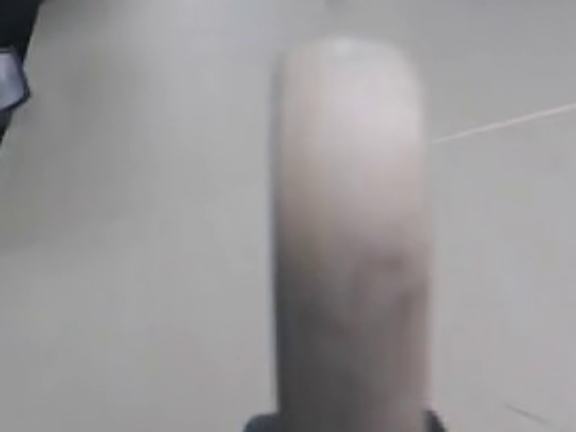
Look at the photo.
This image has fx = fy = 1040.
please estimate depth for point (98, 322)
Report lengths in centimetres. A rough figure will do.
About 74 cm from the camera.
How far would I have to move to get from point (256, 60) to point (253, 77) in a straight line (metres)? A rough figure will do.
The distance is about 0.06 m.
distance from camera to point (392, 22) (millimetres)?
Point (392, 22) sits about 1216 mm away.
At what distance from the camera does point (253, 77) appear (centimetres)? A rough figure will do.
114 cm or so.
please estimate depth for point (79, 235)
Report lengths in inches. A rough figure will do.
About 35 in.
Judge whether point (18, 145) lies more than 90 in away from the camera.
No
